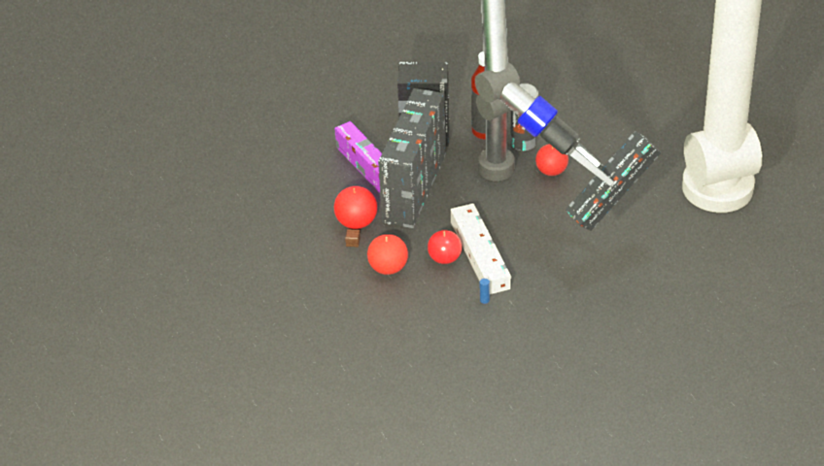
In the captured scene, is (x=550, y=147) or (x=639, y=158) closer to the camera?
(x=639, y=158)

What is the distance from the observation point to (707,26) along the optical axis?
10.736ft

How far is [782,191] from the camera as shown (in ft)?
9.47

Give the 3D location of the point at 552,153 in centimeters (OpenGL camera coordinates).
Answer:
(27.0, 15.2, -290.4)

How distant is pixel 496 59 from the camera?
2.61 meters

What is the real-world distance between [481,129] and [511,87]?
1.334 ft

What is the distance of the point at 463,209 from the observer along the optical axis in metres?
2.83

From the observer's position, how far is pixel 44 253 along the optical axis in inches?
111.46

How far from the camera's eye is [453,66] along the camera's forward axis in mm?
3201

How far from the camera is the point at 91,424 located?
2531 millimetres

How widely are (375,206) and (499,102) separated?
30.3 centimetres

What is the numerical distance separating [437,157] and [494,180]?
0.12 m

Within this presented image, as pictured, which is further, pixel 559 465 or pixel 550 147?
pixel 550 147

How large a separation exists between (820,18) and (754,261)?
2.567ft

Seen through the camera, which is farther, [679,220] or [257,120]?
[257,120]

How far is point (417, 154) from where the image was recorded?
2774 mm

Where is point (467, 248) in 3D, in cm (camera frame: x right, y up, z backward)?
(10.3, -2.8, -277.0)
